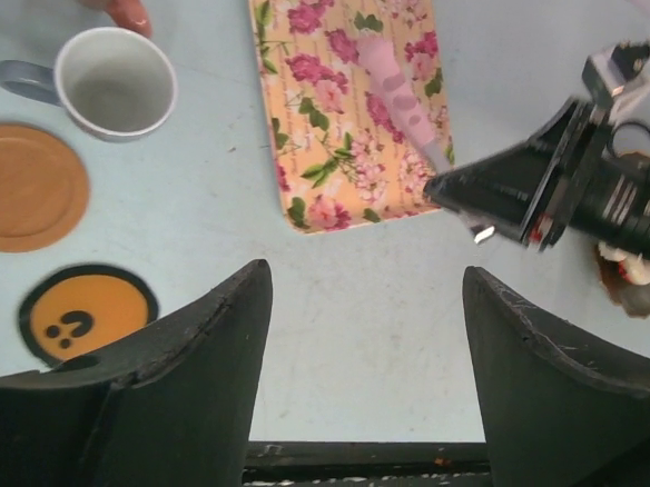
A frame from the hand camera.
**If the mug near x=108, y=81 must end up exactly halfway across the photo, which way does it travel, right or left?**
right

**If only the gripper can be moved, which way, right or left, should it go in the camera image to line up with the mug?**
left

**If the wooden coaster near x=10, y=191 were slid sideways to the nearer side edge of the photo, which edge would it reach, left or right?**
left

